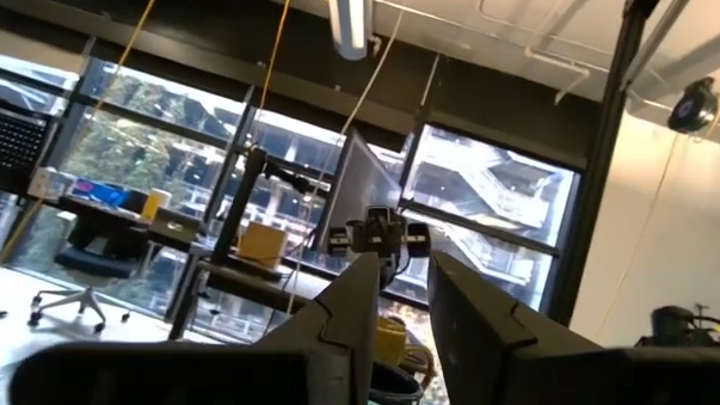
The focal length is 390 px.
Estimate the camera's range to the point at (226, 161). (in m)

I'd estimate 3.03 m.

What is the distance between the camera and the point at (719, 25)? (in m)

Maybe 2.21 m.

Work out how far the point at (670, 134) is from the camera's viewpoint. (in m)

That's 2.96 m.

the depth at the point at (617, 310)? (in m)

Its depth is about 2.84 m.

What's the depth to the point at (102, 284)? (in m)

Maybe 2.69 m.

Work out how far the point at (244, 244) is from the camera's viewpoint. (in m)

Somewhere near 1.27 m.

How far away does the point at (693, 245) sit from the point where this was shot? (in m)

It's about 2.87 m away.

